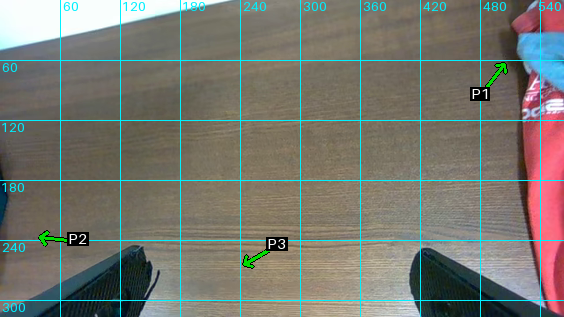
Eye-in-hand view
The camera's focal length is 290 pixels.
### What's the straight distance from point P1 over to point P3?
448 mm

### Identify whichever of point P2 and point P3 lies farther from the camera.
point P2

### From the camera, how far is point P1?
383 mm

